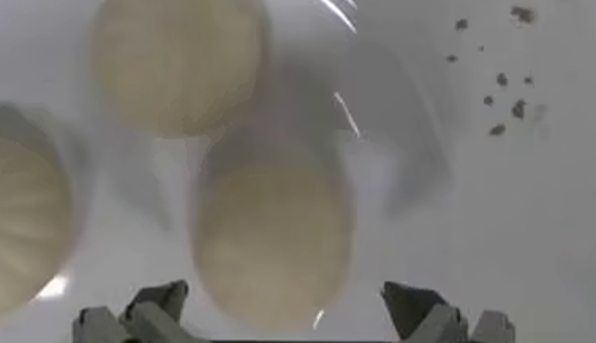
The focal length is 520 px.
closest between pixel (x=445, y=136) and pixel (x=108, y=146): pixel (x=108, y=146)
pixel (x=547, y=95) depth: 12.4 inches
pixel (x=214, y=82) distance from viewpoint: 10.0 inches
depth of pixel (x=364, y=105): 11.1 inches
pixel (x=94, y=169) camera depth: 9.9 inches
